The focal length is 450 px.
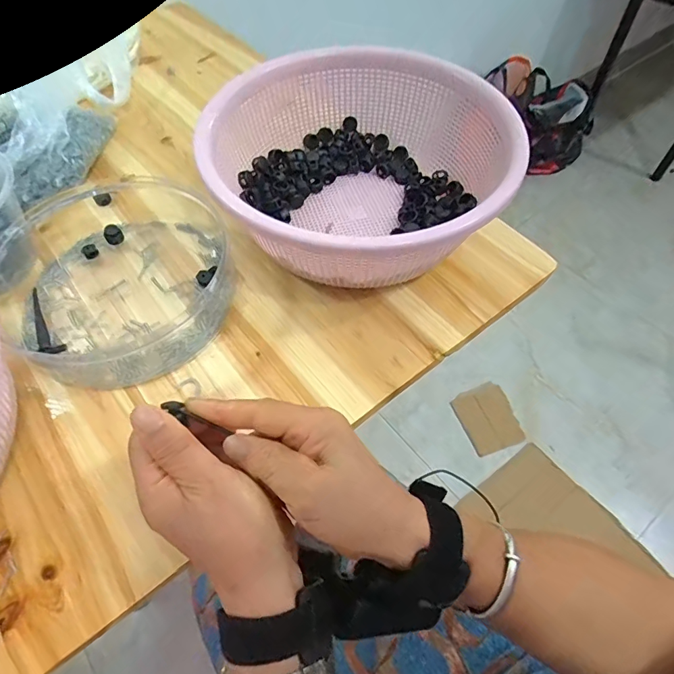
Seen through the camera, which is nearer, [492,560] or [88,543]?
[492,560]

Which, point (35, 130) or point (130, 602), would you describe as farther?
point (35, 130)

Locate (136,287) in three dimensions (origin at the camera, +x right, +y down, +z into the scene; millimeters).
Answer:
(-190, -47, 424)

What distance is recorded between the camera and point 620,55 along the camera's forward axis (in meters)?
1.62

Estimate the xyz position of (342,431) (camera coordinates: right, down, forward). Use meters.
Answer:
(0.003, 0.054, 0.256)

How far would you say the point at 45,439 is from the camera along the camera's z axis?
35.0 centimetres

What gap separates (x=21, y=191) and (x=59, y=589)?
39.1 cm

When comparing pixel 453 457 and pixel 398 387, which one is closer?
pixel 398 387

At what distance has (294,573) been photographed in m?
0.25

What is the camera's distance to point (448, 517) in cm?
25.8

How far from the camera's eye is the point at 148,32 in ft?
2.25

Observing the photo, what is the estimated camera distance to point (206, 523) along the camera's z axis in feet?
0.75

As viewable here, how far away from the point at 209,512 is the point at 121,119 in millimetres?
541

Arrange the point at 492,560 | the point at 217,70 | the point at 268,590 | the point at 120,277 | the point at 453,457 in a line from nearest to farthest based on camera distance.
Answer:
the point at 268,590 → the point at 492,560 → the point at 120,277 → the point at 217,70 → the point at 453,457

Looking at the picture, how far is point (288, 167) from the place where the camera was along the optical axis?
0.48 meters

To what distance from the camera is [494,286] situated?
0.43 m

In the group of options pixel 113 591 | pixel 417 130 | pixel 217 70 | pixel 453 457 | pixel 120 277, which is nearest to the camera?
pixel 113 591

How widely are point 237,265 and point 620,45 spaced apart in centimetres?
188.2

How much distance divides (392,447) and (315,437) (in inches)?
36.36

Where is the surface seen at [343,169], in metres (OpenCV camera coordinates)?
(0.007, -0.186, 0.497)

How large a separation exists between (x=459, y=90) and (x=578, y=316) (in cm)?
111.7

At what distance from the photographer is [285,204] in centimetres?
45.1
